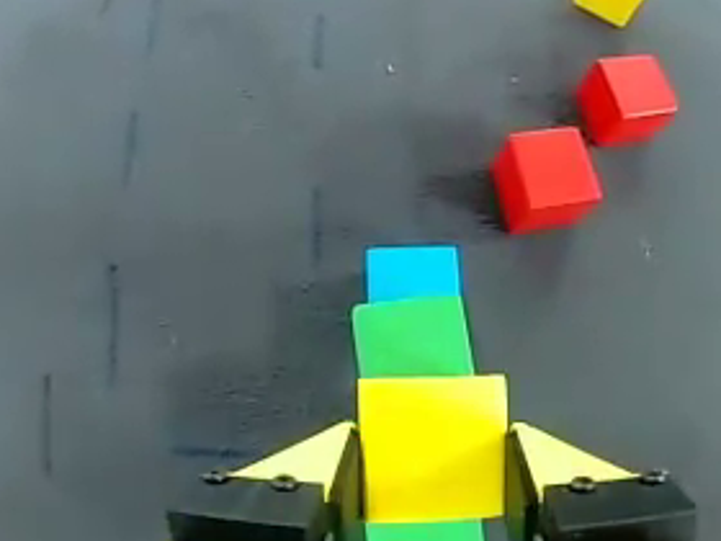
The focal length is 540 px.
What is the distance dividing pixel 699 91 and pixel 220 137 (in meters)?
0.240

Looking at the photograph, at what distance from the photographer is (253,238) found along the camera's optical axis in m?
0.213

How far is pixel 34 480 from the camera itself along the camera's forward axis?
187 millimetres

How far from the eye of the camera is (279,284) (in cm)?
20.8

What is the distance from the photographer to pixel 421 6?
0.241 metres

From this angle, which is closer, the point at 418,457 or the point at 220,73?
the point at 418,457

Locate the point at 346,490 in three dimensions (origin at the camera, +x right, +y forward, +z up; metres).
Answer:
(-0.004, 0.096, -0.041)

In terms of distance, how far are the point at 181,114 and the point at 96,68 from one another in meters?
0.060

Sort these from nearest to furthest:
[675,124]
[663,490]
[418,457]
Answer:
[663,490]
[418,457]
[675,124]

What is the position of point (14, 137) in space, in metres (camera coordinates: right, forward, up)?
(-0.174, 0.224, 0.060)

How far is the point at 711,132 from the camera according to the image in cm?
22.6

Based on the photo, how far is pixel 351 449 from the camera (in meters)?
0.104

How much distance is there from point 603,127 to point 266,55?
15.6cm

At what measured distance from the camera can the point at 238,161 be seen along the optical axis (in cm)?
22.0

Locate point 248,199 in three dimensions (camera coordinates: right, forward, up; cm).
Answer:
(-4.6, 21.6, 2.8)

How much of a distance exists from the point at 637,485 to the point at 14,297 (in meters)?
0.238

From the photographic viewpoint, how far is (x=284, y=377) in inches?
7.87

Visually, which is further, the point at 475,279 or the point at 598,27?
the point at 598,27

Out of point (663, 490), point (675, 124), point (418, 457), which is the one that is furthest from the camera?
point (675, 124)

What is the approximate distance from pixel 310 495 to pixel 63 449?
6.44 inches

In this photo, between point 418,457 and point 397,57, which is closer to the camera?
point 418,457

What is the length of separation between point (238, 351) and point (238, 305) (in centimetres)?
1.8

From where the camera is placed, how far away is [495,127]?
0.738ft
